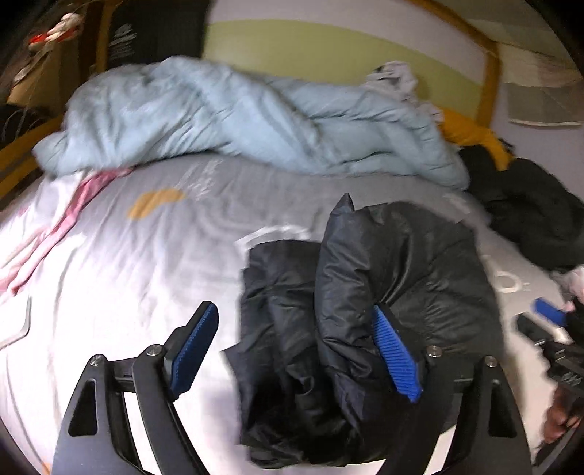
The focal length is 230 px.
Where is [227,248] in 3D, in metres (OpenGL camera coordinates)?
(-0.097, -0.007, -0.337)

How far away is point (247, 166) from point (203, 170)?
122 mm

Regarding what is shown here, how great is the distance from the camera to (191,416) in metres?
0.148

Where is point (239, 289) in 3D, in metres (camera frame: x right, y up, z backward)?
(-0.065, -0.059, -0.280)

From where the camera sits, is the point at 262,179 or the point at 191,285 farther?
the point at 262,179

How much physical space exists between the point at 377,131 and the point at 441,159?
0.809 ft

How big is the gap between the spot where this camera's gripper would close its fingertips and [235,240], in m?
0.243

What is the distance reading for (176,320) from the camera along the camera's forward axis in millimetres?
226

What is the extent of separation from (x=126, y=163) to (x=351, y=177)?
2.039ft

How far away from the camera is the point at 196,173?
524 millimetres

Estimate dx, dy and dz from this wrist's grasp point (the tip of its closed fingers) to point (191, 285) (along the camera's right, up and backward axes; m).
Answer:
(-0.129, -0.020, -0.140)

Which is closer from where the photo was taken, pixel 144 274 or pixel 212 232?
pixel 144 274

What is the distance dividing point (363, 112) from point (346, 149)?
134mm

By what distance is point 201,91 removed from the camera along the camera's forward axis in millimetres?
482

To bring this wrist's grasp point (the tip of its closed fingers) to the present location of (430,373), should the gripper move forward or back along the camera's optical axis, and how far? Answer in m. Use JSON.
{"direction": "back", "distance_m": 0.078}

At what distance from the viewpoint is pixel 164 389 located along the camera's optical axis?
51mm

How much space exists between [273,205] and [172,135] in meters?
0.370

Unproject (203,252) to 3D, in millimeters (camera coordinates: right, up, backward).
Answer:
(-132, -13, -321)

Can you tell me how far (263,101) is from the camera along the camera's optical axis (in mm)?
488

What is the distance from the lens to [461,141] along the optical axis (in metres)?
0.712

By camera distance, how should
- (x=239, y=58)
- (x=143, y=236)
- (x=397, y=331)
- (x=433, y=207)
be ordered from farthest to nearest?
1. (x=239, y=58)
2. (x=433, y=207)
3. (x=143, y=236)
4. (x=397, y=331)

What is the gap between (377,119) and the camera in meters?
0.562

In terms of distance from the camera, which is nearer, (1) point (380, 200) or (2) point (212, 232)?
(2) point (212, 232)

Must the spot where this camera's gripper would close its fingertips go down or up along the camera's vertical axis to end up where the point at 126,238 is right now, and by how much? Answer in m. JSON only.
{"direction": "up", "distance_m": 0.044}

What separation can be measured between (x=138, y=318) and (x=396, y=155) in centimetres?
77.2

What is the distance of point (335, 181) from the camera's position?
55.4 centimetres

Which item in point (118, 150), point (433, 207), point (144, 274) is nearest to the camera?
point (144, 274)
